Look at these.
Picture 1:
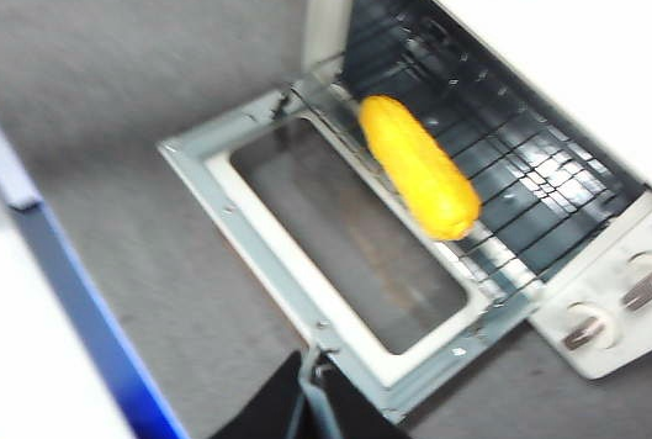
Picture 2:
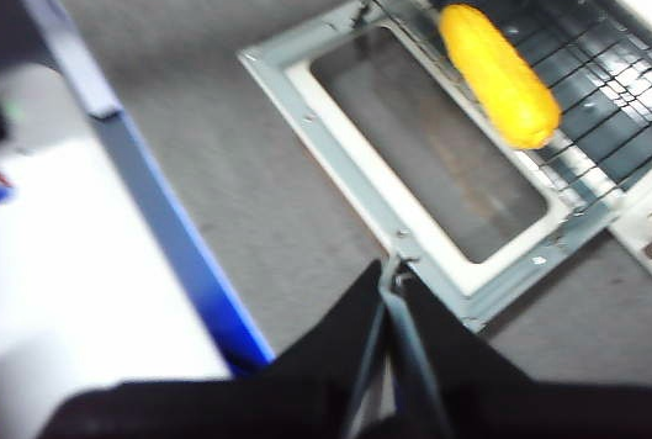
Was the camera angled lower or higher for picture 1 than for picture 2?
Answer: higher
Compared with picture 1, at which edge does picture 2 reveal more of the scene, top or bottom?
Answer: bottom
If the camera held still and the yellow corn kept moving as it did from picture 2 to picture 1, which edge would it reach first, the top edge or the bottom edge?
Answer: the bottom edge
